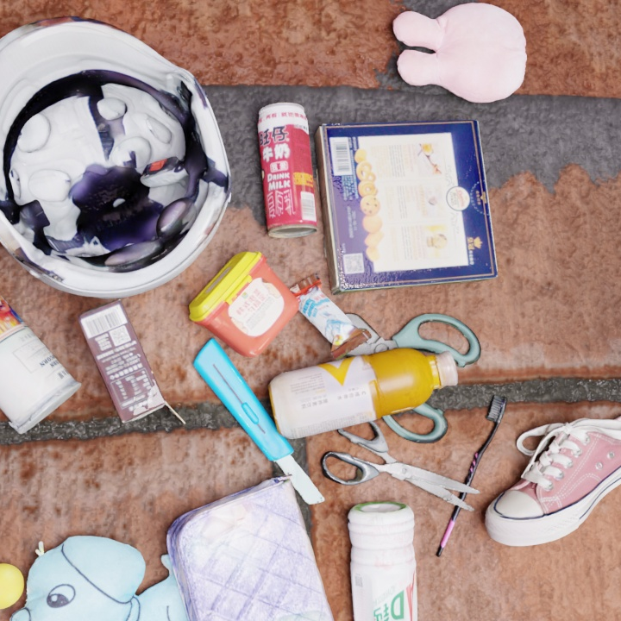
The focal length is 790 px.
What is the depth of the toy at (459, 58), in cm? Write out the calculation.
Opposite edges: (398, 57), (526, 57)
Real size ≈ 14.5 cm
Size in the image = 526 - 398 = 128 px
Distance from the camera = focal length × real size / size in the image = 790 × 14.5 / 128 = 89.5 cm
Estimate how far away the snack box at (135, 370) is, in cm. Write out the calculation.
Opposite edges: (116, 300), (181, 423)
Real size ≈ 13.1 cm
Size in the image = √((181 - 116)² + (423 - 300)²) = 139 px
Distance from the camera = focal length × real size / size in the image = 790 × 13.1 / 139 = 74.5 cm
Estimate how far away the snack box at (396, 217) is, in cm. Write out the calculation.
Opposite edges: (321, 206), (489, 206)
Real size ≈ 18.3 cm
Size in the image = 489 - 321 = 168 px
Distance from the camera = focal length × real size / size in the image = 790 × 18.3 / 168 = 86.1 cm
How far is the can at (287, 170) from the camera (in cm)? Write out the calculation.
Opposite edges: (281, 102), (293, 237)
Real size ≈ 14.2 cm
Size in the image = √((293 - 281)² + (237 - 102)²) = 136 px
Distance from the camera = focal length × real size / size in the image = 790 × 14.2 / 136 = 82.5 cm
